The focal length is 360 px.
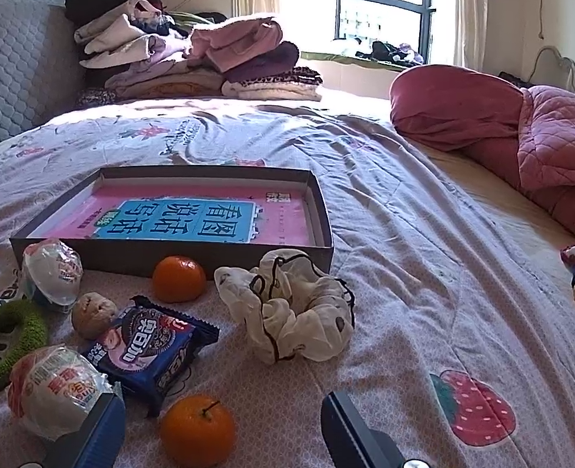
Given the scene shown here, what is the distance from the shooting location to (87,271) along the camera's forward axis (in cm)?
28.4

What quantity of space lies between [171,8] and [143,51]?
167.4 cm

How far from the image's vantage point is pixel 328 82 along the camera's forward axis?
2834mm

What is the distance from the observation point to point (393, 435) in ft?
0.58

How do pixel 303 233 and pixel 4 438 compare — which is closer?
pixel 4 438

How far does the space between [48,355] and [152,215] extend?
0.26m

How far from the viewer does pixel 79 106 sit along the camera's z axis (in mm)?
1248

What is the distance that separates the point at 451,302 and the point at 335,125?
0.65 meters

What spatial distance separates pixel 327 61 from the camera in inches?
108.75

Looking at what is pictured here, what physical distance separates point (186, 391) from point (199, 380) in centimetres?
1.2

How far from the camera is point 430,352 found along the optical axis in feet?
0.78

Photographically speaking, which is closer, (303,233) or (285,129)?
(303,233)

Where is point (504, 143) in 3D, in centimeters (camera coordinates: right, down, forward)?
(52.0, -23.7, 73.4)

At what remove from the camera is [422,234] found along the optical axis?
1.368 feet

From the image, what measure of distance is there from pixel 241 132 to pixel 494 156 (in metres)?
0.59

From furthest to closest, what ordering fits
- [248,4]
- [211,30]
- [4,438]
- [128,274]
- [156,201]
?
[248,4] → [211,30] → [156,201] → [128,274] → [4,438]

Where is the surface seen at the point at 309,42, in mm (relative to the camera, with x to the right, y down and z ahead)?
(272, -1811, 3060)

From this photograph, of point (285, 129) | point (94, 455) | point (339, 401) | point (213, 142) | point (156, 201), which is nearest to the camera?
point (94, 455)

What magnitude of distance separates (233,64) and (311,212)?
1.05m

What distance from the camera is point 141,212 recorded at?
40.0cm

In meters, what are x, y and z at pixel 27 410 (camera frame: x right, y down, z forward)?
(-0.124, 0.081, 0.125)

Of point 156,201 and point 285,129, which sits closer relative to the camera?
point 156,201

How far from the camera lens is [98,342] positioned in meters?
0.19
